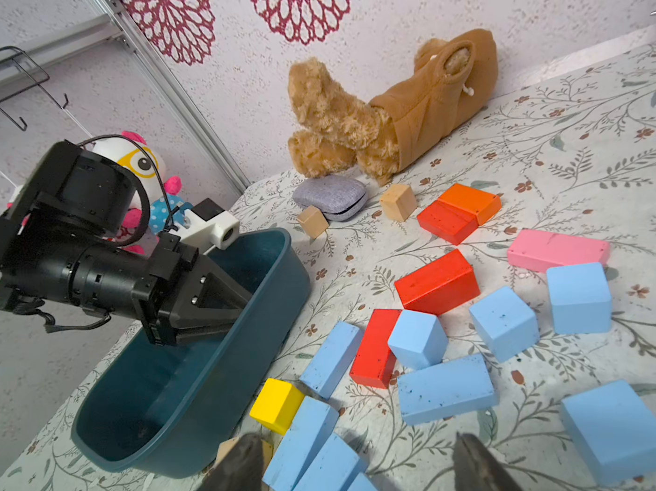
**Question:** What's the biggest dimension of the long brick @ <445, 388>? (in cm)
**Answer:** Estimated 6.0 cm.

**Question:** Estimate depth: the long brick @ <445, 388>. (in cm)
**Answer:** Roughly 20.4 cm.

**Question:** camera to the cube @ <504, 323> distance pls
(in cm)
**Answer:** 19.9 cm, roughly.

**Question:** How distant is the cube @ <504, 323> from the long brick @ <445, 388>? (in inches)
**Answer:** It comes to 2.1 in.

